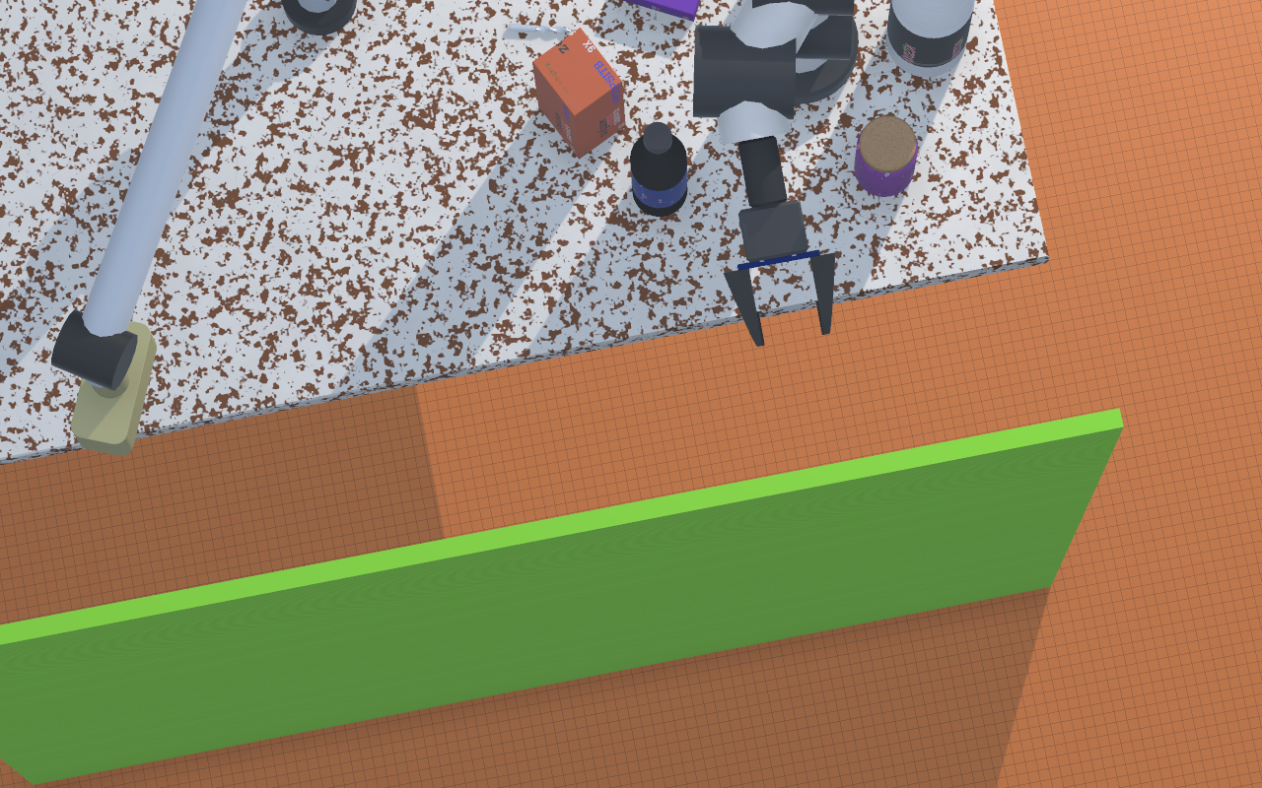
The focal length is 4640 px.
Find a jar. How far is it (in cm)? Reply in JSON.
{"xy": [885, 156], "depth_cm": 490.9}
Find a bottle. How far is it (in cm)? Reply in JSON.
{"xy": [659, 171], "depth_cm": 485.9}
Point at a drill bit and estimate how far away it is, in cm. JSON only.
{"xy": [536, 28], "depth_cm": 505.5}
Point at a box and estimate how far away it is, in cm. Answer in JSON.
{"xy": [579, 93], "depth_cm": 485.7}
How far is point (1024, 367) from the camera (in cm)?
579.6
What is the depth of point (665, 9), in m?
5.046
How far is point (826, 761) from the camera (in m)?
5.701
